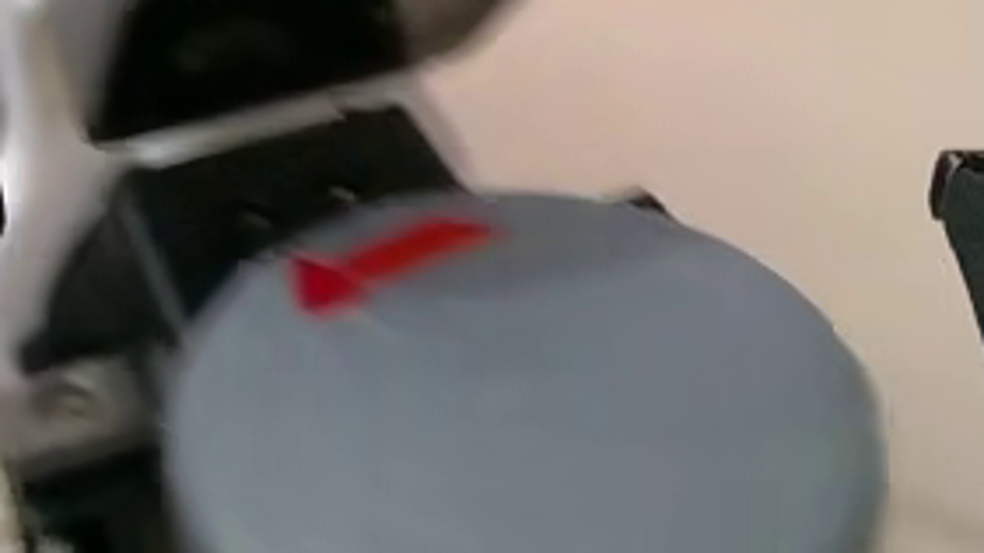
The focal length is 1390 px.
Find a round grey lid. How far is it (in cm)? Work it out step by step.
Location: (544, 474)
Opposite edges: (169, 463), (880, 463)
Apparent span = 880 - 169 = 711 px
True span ≈ 4.6 cm
Distance from the camera = focal length · true span / apparent span = 1390 · 4.6 / 711 = 9.0 cm
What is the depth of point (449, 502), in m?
0.085
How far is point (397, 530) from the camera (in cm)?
8.4
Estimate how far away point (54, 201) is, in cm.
15.1
